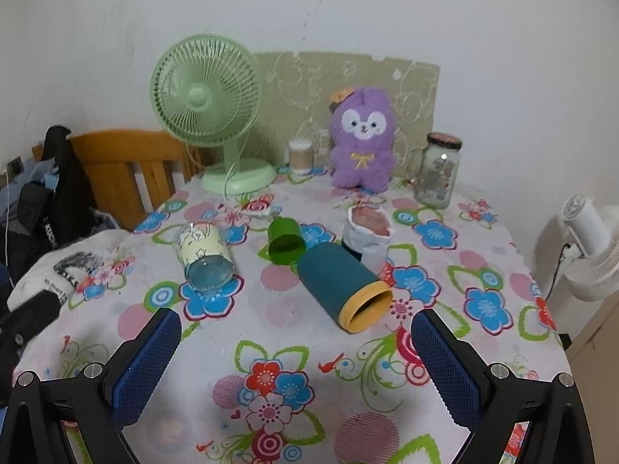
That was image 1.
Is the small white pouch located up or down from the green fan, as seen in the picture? down
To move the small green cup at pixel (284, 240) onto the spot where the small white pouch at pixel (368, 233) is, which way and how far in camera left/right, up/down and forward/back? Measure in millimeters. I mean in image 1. right by 102 mm; up by 10 mm; back by 54 mm
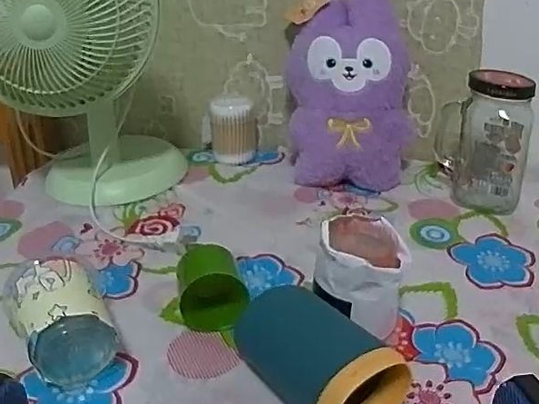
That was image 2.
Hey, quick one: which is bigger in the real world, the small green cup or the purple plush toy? the purple plush toy
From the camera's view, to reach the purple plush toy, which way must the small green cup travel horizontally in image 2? right
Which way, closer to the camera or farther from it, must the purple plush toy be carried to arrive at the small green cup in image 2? closer
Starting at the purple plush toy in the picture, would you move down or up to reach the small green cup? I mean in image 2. down
